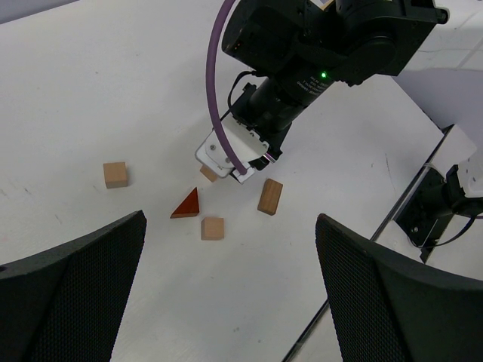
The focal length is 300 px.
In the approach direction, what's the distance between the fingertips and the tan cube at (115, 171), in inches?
7.9 in
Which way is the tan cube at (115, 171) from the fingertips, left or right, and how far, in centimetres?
17.9 cm to the left
